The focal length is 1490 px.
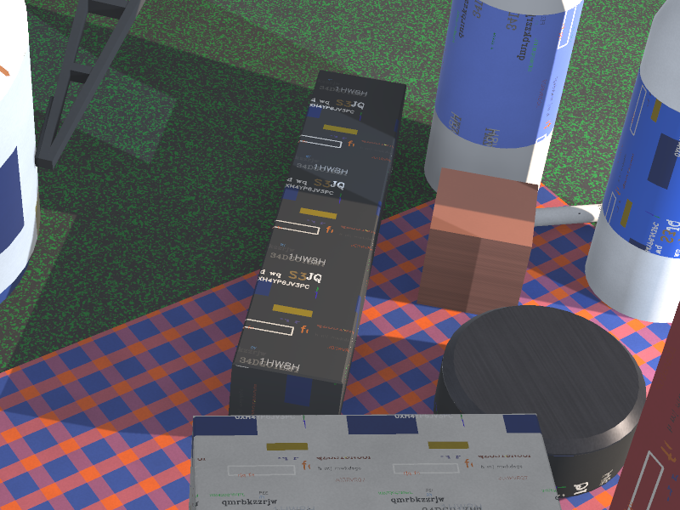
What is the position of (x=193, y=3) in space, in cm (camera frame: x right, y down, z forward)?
(-8.5, -14.6, 86.2)

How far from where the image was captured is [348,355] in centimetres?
60.2

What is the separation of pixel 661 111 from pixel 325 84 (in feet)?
0.615

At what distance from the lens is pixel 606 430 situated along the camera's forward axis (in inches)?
23.17

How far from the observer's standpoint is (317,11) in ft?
2.850

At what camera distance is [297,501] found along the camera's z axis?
19.88 inches

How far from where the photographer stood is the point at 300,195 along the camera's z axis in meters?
0.676

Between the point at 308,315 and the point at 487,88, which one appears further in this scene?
the point at 487,88

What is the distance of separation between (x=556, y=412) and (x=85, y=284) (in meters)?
0.224

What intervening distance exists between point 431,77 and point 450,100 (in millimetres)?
118

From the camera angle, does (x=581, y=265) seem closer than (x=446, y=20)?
Yes

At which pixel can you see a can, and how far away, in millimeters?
[551, 384], 605 millimeters

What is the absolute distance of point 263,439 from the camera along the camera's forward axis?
1.720 feet

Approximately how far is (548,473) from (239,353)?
14.0cm

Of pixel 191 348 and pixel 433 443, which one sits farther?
pixel 191 348

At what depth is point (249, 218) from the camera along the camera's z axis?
2.366ft

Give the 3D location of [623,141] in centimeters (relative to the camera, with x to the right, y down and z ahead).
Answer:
(12.6, -5.0, 65.8)

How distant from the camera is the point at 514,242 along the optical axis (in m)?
0.654
